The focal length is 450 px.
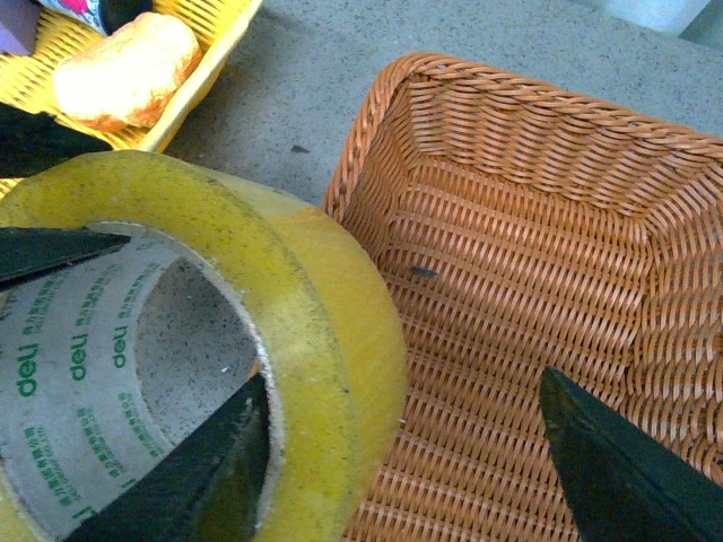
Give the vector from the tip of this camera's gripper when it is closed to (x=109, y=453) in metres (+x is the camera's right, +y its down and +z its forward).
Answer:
(-0.081, 0.029, 0.028)

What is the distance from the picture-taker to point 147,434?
14.3 centimetres

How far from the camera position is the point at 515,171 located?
29.5 cm

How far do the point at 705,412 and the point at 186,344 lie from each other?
28.9 centimetres

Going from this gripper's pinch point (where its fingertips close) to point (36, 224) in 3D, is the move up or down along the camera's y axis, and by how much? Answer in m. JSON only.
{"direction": "up", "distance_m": 0.034}

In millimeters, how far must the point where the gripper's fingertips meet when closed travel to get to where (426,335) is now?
176

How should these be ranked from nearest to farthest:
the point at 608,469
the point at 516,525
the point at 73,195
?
the point at 608,469
the point at 73,195
the point at 516,525

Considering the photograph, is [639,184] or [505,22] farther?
[505,22]

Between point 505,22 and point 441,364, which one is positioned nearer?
point 441,364

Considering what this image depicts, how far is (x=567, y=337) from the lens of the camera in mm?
275

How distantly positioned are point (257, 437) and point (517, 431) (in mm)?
215

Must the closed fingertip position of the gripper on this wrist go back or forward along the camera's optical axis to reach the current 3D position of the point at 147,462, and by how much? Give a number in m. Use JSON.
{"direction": "forward", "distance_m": 0.036}

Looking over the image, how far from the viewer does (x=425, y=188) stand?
29.7 centimetres

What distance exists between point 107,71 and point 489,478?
1.070ft

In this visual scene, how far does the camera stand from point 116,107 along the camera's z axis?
0.881 ft

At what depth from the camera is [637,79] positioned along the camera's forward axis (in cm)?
34.4

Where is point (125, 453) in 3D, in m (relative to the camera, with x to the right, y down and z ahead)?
(-0.070, 0.053, 0.133)

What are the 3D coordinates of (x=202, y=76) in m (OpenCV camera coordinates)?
(-0.092, -0.116, 0.257)

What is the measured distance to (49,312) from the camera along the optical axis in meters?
0.119

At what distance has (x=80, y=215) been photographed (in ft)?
0.319

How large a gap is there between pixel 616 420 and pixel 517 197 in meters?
0.239

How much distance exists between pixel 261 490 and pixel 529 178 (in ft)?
0.884

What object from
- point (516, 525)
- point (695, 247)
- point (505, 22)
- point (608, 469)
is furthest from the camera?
point (505, 22)

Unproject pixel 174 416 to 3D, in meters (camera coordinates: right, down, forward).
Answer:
(-0.111, 0.082, 0.264)

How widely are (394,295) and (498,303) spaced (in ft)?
0.212

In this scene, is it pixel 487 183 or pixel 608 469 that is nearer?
pixel 608 469

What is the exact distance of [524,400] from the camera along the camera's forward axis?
263 millimetres
